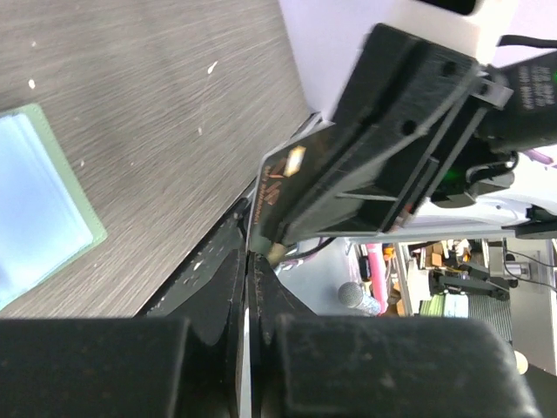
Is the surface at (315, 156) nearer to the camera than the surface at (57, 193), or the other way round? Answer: surface at (315, 156)
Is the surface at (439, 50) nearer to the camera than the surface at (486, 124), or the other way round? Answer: surface at (439, 50)
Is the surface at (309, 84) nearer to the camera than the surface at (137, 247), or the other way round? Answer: surface at (137, 247)
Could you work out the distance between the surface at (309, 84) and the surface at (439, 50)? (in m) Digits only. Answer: 0.589
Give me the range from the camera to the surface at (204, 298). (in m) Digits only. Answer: 0.091
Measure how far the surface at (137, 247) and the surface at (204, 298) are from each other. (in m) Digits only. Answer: 0.246
